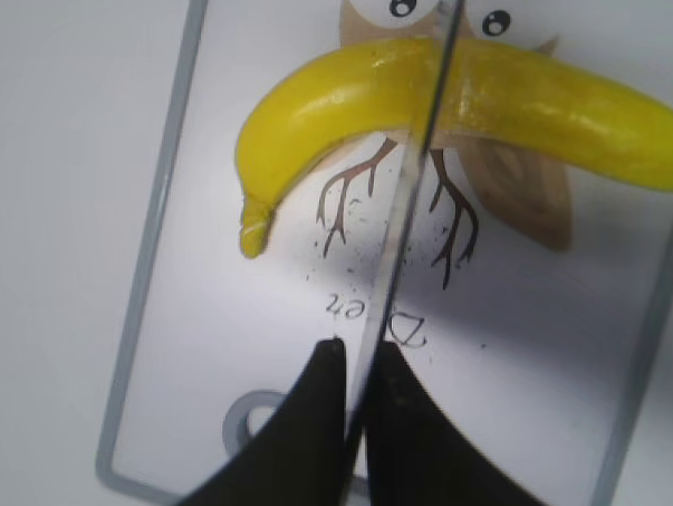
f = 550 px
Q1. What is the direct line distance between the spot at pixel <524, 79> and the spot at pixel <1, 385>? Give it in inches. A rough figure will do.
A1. It's about 11 in.

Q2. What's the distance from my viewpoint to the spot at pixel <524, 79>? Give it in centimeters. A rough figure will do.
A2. It's about 18 cm away.

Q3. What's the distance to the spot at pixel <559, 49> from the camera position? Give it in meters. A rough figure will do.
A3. Roughly 0.21 m.

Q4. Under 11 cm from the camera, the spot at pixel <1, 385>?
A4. No.

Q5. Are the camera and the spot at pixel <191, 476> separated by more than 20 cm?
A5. Yes.

